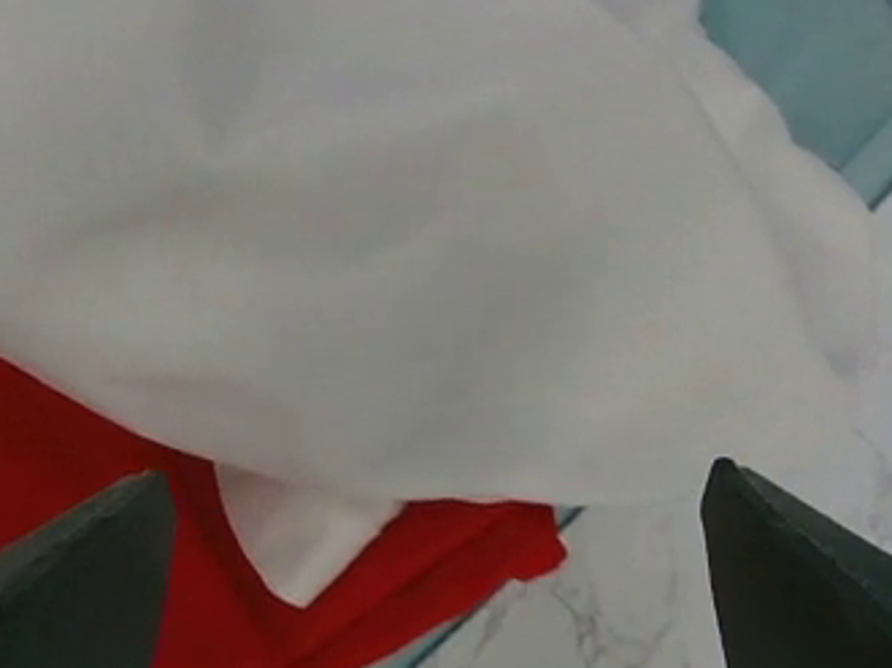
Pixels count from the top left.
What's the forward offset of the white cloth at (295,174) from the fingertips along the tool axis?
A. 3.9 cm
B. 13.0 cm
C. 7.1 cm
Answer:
C. 7.1 cm
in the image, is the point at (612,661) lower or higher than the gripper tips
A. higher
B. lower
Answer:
B. lower
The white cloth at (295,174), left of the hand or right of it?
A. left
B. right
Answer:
A. left
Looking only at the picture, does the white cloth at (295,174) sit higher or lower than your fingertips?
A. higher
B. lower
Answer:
A. higher
